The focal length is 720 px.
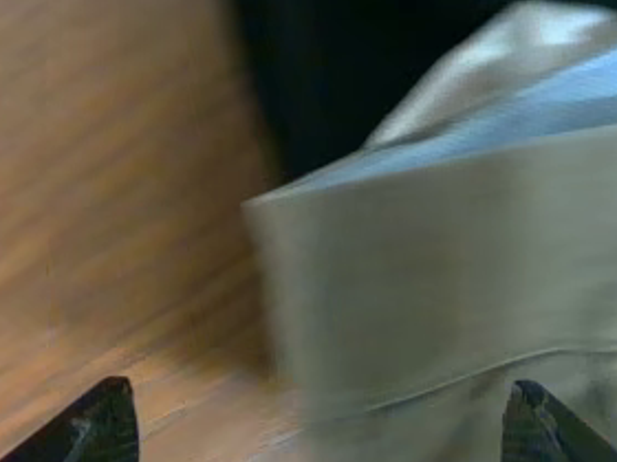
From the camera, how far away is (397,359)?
0.467 ft

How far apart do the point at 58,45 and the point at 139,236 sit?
0.155ft

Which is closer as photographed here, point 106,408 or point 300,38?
point 106,408

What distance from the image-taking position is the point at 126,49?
15.4 cm

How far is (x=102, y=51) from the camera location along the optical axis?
15.5cm

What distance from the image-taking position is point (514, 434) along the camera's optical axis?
0.305 ft

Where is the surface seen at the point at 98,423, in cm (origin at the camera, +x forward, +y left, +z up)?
(8.2, 2.3, -2.1)

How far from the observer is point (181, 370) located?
0.148 meters

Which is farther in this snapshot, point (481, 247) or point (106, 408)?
point (481, 247)

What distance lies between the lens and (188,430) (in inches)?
5.79

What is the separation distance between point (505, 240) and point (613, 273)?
0.85 inches

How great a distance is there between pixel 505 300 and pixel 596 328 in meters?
0.018

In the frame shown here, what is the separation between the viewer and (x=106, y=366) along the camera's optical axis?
0.493ft

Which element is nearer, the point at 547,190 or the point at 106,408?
the point at 106,408

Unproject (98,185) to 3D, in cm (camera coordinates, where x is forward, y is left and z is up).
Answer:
(15.3, 4.5, 1.0)

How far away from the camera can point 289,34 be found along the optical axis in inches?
5.83

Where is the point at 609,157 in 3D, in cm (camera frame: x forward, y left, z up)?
(13.9, -6.0, 1.5)

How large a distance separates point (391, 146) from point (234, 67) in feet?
0.122

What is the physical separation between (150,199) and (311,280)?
38 millimetres

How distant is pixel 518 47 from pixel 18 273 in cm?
11.5

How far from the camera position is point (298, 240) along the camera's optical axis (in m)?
0.145
